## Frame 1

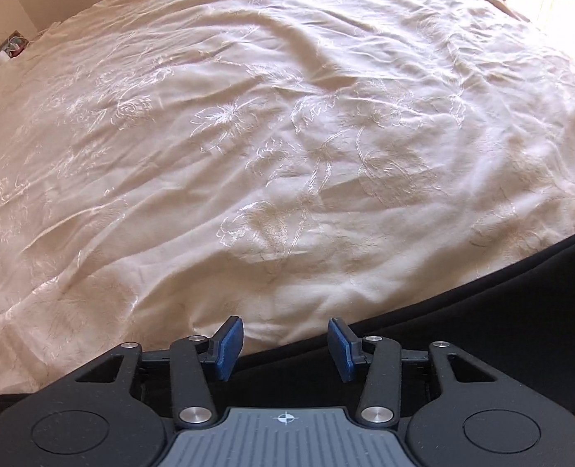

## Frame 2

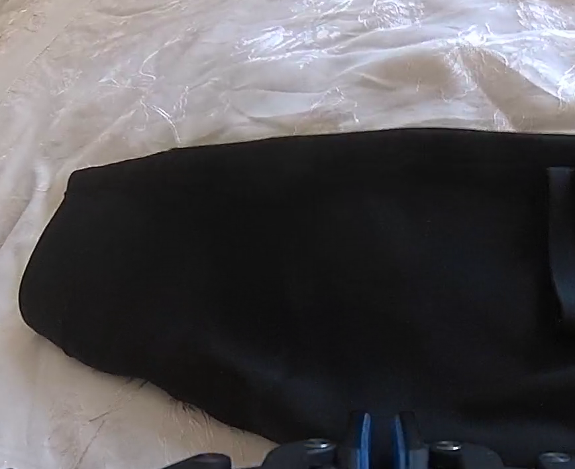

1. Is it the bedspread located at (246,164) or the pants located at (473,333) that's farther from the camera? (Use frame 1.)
The bedspread
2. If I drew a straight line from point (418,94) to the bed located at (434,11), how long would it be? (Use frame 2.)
Approx. 0.103 m
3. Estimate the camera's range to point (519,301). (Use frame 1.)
Approx. 0.157 m
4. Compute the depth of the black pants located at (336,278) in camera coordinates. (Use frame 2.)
Approx. 0.236 m
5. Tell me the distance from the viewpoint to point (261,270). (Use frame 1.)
Approx. 0.198 m
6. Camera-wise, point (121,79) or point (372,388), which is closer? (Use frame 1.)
Point (372,388)
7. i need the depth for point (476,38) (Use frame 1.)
Approx. 0.305 m
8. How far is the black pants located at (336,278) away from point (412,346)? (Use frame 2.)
Approx. 0.053 m
